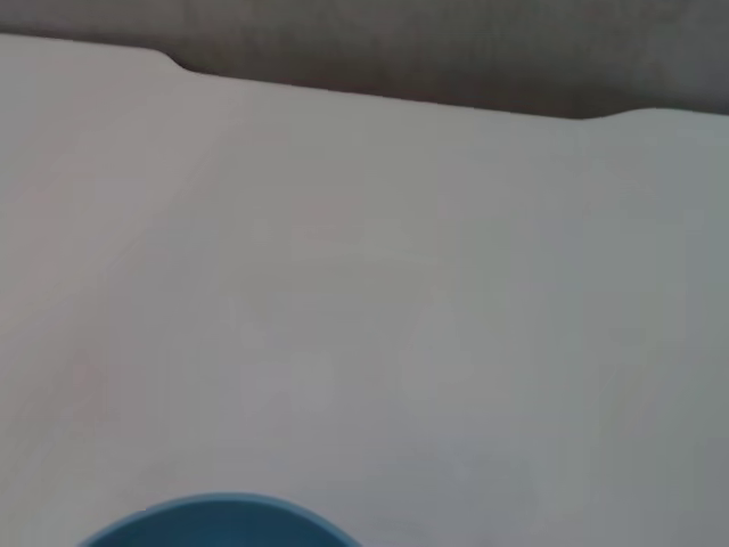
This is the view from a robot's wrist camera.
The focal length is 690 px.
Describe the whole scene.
A plain, pale grey-white surface fills most of the view, with a darker grey-brown area beyond its edge at the top. The curved rim of a blue round object, perhaps a bowl or cup, shows at the bottom, left of centre.

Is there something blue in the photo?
Yes, there is something blue at the bottom edge.

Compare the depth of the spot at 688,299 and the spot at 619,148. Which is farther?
The spot at 619,148

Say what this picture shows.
It shows a mostly bare, pale surface with part of a round blue object at the bottom and a darker area along the top.

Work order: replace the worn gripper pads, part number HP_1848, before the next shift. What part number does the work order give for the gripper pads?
HP_1848

